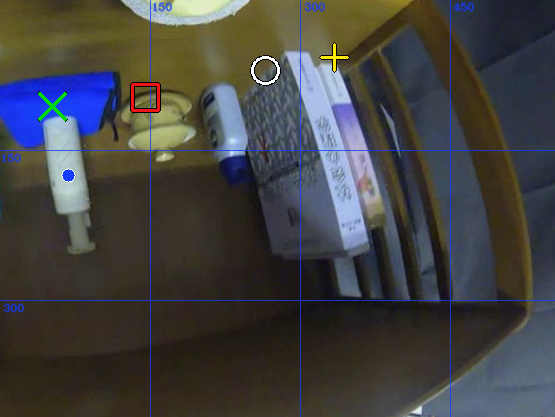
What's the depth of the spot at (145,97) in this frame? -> 36.4 cm
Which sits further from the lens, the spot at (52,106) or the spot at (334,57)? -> the spot at (334,57)
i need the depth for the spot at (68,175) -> 35.5 cm
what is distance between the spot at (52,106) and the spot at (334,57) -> 33.6 cm
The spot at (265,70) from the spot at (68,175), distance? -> 27.1 cm
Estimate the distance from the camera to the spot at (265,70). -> 39.5 cm
